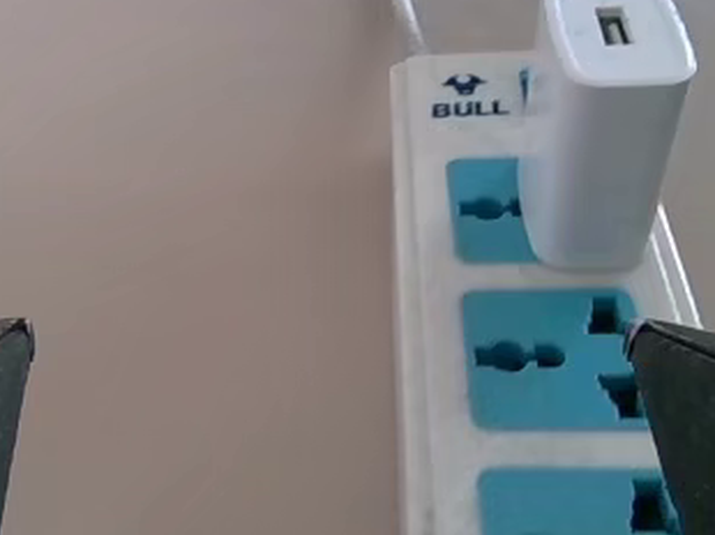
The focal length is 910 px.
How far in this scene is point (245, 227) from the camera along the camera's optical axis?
0.248m

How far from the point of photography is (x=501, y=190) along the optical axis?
0.666 feet

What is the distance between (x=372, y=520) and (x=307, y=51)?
170mm

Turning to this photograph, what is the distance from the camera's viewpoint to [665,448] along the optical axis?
0.101 metres

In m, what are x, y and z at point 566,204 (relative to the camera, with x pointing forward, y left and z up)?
(0.178, -0.039, 0.012)

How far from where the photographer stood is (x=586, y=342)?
17.4 cm

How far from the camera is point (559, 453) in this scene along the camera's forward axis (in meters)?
0.157

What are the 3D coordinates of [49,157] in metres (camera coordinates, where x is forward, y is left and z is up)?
(0.272, 0.094, 0.034)

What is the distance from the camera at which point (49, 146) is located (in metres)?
0.276

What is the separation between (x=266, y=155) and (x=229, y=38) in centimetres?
6.6

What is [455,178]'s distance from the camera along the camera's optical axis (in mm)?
206

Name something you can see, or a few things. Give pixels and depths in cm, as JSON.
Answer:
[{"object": "white charger", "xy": [610, 114], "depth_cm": 16.3}]

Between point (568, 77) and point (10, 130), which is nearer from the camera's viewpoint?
point (568, 77)

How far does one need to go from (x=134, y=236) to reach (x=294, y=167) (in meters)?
0.050

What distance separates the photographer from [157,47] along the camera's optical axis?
0.311 m

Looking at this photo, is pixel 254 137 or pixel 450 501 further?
pixel 254 137

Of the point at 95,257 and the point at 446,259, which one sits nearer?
the point at 446,259

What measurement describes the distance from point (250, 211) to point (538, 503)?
0.129 metres
